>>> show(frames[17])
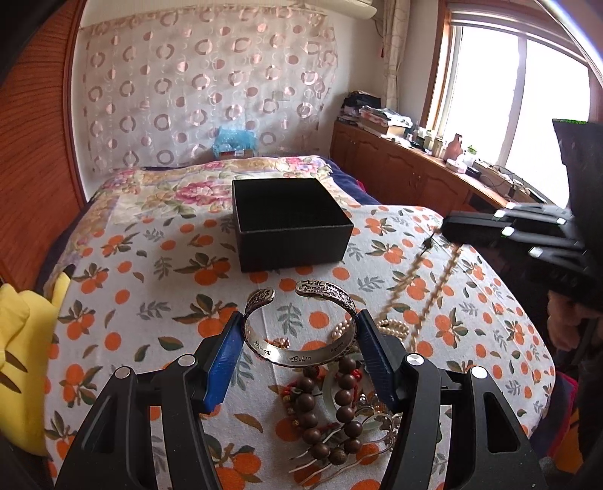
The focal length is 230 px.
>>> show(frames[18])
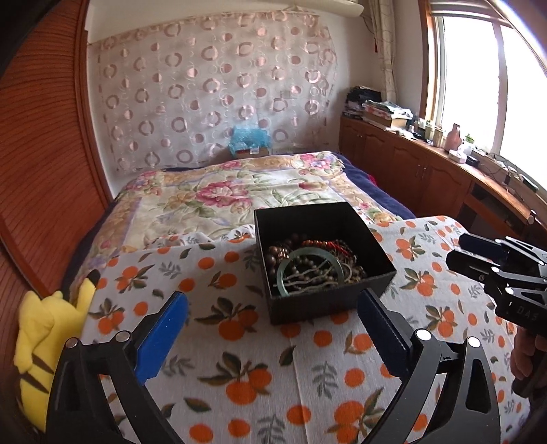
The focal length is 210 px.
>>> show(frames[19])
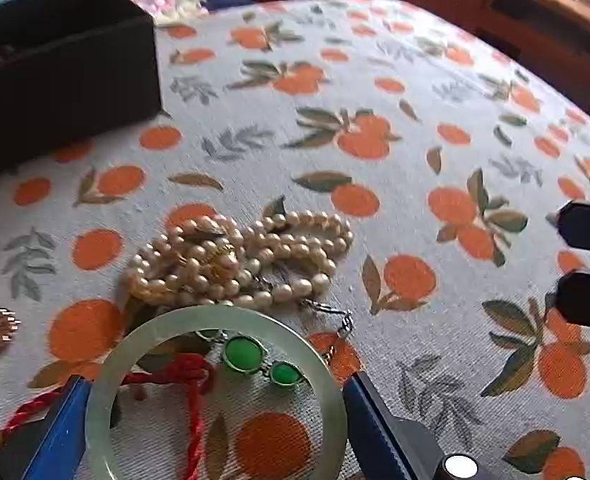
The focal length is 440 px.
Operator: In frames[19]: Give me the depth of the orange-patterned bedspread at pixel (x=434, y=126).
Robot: Roughly 24.0 centimeters.
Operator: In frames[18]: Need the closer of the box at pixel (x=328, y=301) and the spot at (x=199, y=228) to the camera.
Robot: The box at pixel (x=328, y=301).
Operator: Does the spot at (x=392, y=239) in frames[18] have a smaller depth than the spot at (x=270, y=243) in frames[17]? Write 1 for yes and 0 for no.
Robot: 0
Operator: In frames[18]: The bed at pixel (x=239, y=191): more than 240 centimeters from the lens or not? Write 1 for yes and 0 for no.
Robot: 0
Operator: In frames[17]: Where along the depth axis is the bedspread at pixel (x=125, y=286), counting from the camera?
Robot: Roughly 20.9 centimeters.
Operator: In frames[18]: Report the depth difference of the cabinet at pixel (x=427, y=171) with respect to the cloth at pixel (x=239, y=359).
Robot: Roughly 92.9 centimeters.
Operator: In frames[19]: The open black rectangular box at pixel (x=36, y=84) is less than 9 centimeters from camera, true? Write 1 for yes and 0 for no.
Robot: 0
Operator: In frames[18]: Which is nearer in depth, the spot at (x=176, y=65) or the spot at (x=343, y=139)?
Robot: The spot at (x=176, y=65).
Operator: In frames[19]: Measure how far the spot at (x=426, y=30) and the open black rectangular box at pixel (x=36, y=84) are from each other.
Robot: Roughly 32.8 centimeters.
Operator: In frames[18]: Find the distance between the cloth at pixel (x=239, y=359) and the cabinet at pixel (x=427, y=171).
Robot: Roughly 152.1 centimeters.
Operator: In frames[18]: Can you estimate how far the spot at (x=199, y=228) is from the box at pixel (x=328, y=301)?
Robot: Roughly 68.3 centimeters.
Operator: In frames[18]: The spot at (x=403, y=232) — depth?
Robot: Roughly 30.7 centimeters.
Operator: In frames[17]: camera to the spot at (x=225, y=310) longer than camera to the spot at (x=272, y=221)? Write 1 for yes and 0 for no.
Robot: 0
